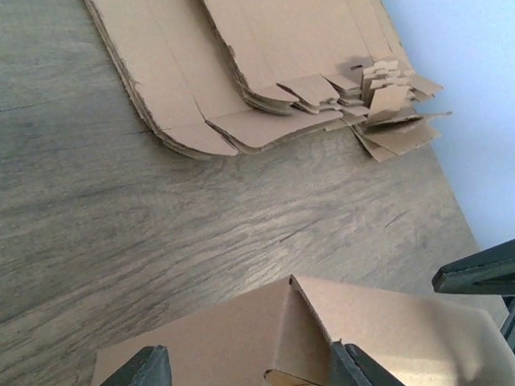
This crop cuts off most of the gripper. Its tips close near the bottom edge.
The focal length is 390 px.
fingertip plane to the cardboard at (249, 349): 1.8 centimeters
